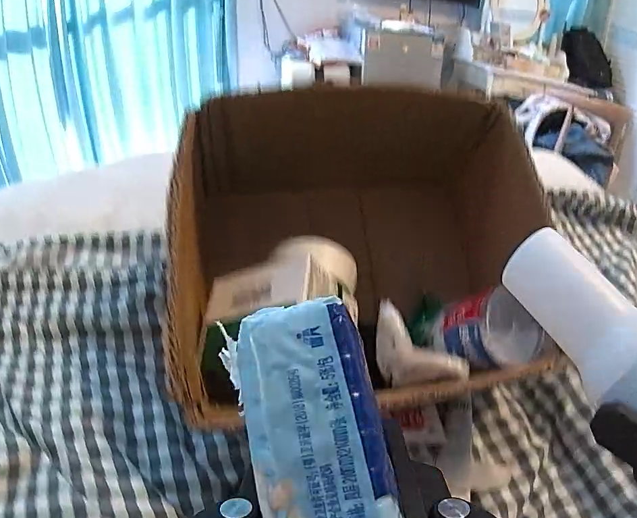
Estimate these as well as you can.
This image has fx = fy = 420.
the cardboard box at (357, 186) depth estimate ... 43.4 cm
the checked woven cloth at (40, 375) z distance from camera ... 29.0 cm
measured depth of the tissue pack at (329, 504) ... 5.9 cm
